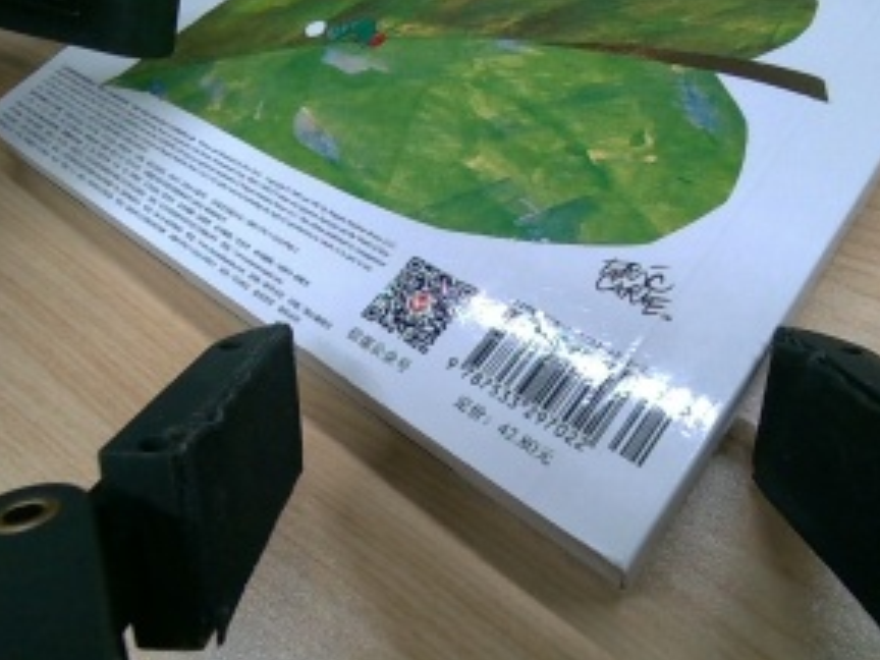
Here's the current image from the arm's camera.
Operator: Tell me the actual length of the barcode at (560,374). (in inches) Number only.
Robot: 1.1
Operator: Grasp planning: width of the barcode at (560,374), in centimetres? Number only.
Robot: 1.3
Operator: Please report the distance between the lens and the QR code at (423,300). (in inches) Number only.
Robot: 4.0
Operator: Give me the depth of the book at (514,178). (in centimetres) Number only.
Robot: 10.9
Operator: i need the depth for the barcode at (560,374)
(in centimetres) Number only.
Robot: 9.2
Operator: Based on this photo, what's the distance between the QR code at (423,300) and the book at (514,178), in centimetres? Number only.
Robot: 2.7
